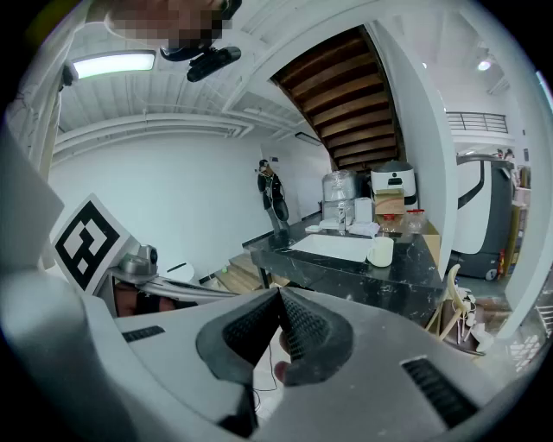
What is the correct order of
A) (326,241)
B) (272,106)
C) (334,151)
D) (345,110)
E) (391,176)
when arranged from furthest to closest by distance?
(334,151), (272,106), (345,110), (391,176), (326,241)

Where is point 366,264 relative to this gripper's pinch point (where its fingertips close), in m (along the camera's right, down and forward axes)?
(0.357, 0.119, 0.345)

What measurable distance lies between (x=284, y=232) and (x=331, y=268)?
2.074 ft

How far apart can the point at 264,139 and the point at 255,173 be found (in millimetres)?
1026

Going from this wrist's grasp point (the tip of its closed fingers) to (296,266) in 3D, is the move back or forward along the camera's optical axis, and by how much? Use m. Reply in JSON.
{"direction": "forward", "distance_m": 0.512}

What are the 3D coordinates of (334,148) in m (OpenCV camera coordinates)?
(1.141, -1.492, 2.353)

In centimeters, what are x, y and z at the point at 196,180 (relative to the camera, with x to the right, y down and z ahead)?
(-140.3, -69.6, 195.5)

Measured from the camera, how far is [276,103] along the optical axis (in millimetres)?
1763

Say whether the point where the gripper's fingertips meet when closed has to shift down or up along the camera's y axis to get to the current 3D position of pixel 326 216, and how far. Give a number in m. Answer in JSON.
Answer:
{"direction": "up", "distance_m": 0.140}

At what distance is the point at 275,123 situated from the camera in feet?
7.752

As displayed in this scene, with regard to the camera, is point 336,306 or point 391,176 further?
point 391,176

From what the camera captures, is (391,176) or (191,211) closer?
(391,176)

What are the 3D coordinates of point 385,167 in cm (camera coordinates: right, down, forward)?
(130.3, -65.8, 126.5)

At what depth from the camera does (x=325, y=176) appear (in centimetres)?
194.9

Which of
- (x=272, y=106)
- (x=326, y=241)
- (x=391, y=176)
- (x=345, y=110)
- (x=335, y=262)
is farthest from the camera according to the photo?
(x=272, y=106)

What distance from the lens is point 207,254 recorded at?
2.096m

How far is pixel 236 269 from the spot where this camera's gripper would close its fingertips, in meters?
2.345

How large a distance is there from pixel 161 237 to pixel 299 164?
3892 mm

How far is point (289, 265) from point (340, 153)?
264.4 cm

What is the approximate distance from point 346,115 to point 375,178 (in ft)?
3.694

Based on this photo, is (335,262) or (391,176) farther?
(391,176)

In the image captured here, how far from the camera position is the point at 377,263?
41.9cm

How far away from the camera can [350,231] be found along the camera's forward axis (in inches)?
31.61

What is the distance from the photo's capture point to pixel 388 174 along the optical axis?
1.228m

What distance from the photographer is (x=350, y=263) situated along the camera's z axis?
48.3cm

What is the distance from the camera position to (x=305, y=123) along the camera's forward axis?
2.690 metres

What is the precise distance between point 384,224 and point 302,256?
1.140 m
